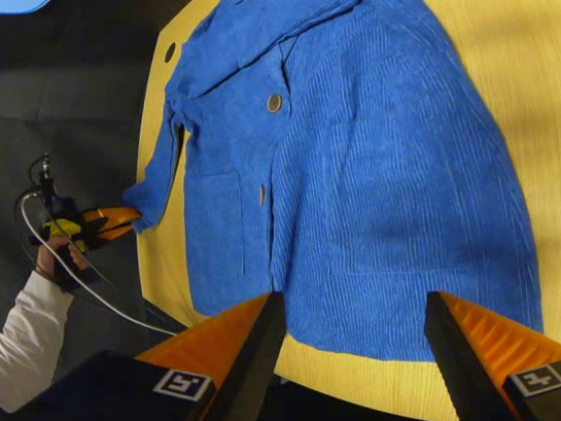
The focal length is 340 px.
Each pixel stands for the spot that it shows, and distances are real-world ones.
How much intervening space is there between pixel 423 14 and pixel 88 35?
83.9 cm

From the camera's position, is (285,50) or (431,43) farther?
(285,50)

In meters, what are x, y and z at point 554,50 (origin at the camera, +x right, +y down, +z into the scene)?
(0.183, -0.118, 0.140)

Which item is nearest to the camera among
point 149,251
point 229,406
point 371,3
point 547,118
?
point 229,406

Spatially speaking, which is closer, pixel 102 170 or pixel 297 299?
pixel 297 299

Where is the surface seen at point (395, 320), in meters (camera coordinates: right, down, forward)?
(0.086, 0.102, 0.238)

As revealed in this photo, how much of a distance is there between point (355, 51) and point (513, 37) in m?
0.14

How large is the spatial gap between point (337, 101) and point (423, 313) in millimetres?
216

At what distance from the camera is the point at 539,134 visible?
15.8 cm

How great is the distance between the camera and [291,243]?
31.4 centimetres

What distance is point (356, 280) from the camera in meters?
0.27

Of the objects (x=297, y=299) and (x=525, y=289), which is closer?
(x=525, y=289)

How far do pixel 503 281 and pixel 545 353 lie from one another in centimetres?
12.2

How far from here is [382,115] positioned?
0.814 ft

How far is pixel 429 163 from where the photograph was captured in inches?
8.50

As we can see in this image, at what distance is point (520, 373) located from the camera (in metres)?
0.06

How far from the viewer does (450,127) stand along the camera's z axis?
0.657ft

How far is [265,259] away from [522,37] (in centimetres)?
31.2

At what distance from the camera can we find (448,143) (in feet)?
0.67

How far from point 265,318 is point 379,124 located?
197mm

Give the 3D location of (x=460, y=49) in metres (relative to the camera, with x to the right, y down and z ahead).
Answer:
(0.136, -0.139, 0.197)

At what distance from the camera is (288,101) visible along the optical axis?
1.093 ft

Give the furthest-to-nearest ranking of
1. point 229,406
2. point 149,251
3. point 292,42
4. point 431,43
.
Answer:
point 149,251 > point 292,42 > point 431,43 > point 229,406
